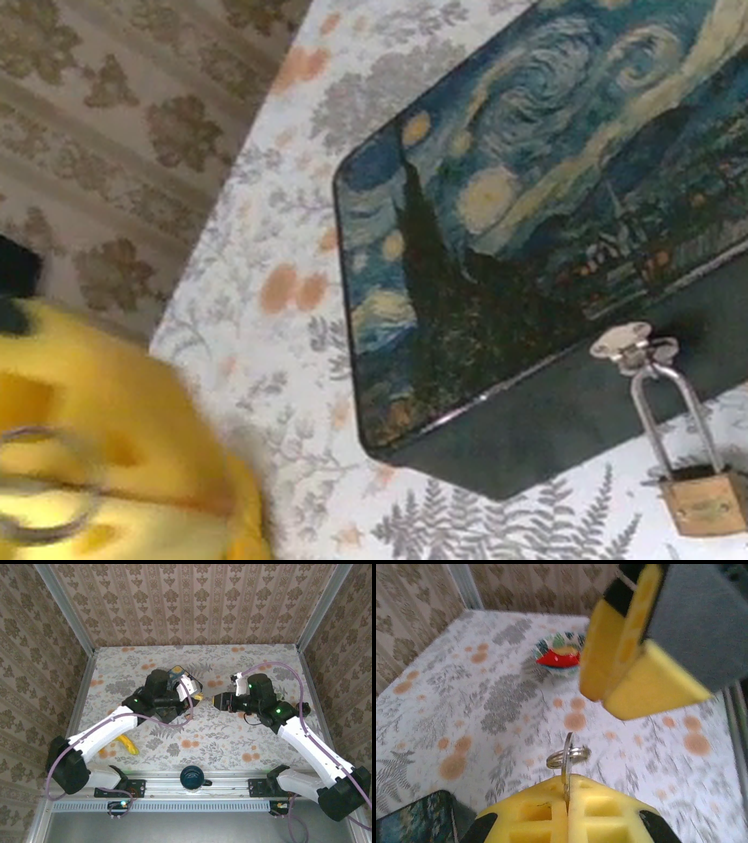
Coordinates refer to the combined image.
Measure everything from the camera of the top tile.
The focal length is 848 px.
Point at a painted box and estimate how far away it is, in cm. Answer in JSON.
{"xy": [643, 135], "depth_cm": 31.3}
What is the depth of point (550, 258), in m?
0.323
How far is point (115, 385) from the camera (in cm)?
12.6
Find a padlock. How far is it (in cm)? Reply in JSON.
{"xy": [701, 498], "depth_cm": 32.1}
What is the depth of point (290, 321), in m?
0.574
